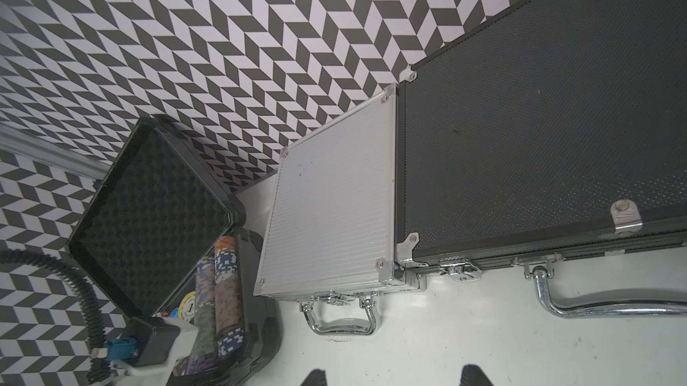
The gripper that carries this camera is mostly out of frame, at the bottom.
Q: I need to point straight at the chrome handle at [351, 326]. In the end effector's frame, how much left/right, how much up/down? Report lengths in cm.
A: Left: 1.4 cm, then down: 12.5 cm.
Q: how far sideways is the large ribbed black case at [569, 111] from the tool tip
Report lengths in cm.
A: Right: 14.0 cm.
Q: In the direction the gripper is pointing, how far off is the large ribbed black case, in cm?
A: ~13.3 cm.
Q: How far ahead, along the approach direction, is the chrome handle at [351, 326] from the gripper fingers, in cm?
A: ~14.1 cm.
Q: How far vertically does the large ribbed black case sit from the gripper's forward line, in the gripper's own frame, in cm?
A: Up: 7.4 cm.
